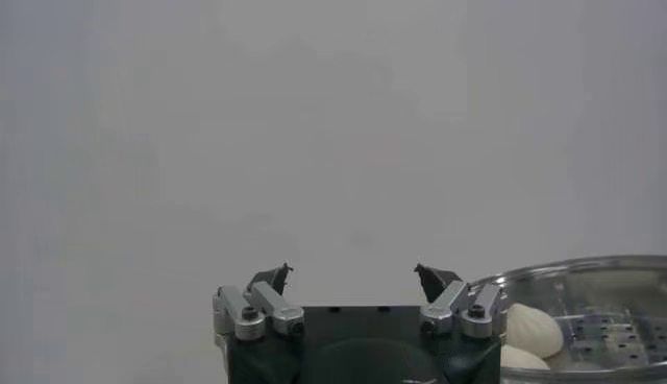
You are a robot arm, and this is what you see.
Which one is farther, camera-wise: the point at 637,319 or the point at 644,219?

the point at 644,219

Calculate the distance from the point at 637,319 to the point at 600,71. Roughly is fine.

44 cm

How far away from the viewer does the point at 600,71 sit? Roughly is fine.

62 cm

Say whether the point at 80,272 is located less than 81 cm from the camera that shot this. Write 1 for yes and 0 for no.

1

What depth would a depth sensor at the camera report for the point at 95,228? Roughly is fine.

55 cm

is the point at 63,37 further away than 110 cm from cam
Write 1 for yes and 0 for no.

0

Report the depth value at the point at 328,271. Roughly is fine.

59 cm

